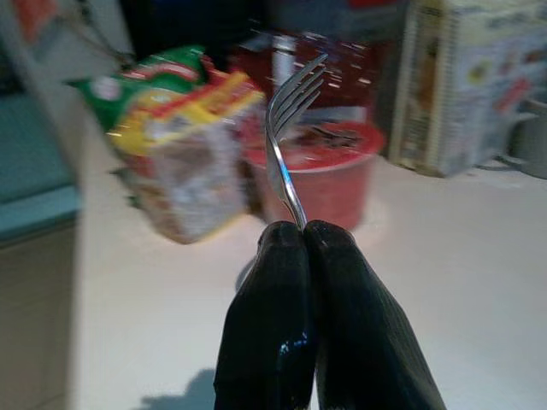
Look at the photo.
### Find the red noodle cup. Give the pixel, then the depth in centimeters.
[330, 175], 29.0cm

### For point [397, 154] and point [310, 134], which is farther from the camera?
My answer is point [397, 154].

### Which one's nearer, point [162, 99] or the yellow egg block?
I can't spot any yellow egg block.

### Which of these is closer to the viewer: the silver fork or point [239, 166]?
It's the silver fork.

